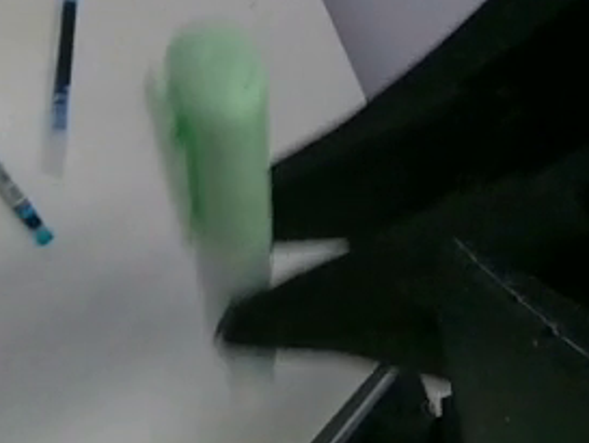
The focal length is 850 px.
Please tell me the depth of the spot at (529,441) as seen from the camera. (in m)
0.106
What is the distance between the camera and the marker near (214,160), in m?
0.146
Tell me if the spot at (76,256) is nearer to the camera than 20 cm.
Nope.
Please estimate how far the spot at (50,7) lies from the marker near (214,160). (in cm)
45.4
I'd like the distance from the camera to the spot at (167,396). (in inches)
21.7
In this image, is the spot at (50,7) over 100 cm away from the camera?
Nope.
